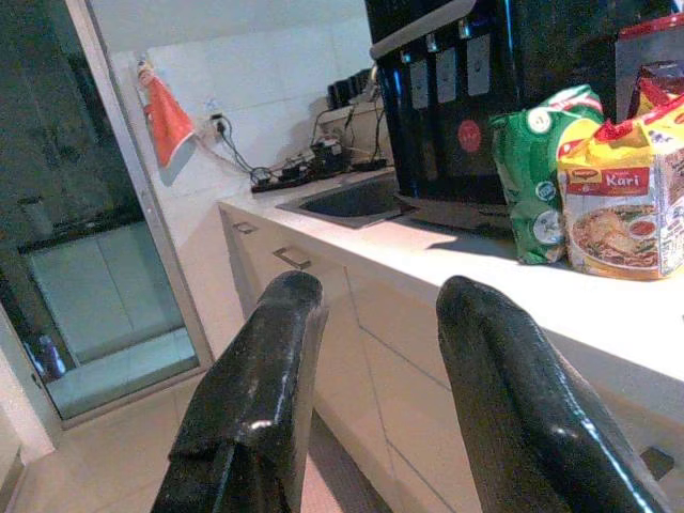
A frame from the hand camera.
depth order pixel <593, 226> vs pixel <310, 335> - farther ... pixel <593, 226>
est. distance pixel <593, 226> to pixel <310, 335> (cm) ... 37.8
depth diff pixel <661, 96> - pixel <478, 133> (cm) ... -13.9
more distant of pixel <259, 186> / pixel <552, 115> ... pixel <259, 186>
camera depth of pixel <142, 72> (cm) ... 124.1
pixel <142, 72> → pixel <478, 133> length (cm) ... 108.6
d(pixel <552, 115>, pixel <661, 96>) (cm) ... 12.0
